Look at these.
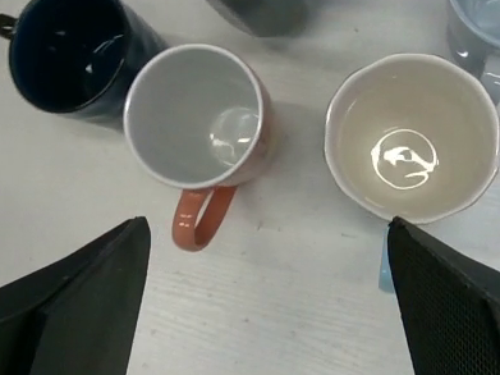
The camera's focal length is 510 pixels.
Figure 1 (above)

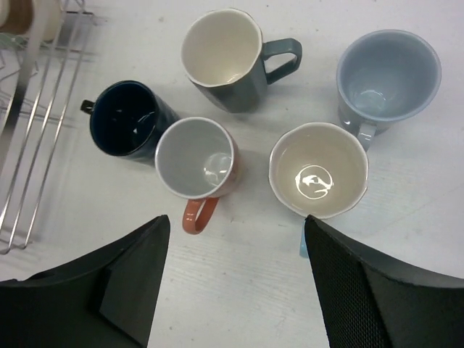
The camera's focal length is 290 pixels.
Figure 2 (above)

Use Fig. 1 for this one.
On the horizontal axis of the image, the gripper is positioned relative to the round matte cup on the left.
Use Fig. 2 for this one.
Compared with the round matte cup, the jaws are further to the left in the image.
